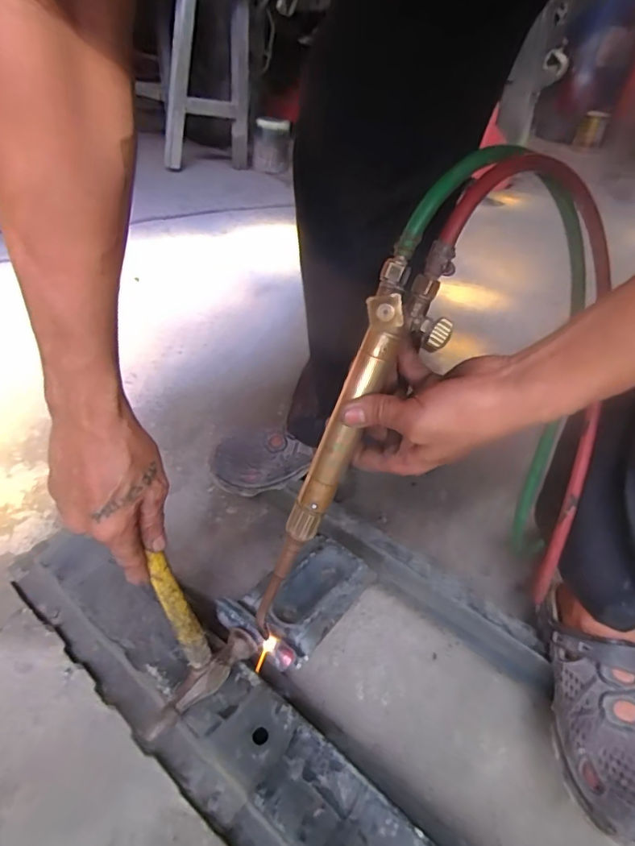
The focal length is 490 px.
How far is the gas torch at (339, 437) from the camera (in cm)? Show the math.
Opposite edges: (403, 255), (263, 633)
Physical span ≈ 30.0 cm
Span in the image = √((403 - 263)² + (633 - 255)²) = 403 px
Distance = focal length × physical span / span in the image = 490 × 30.0 / 403 = 36.5 cm
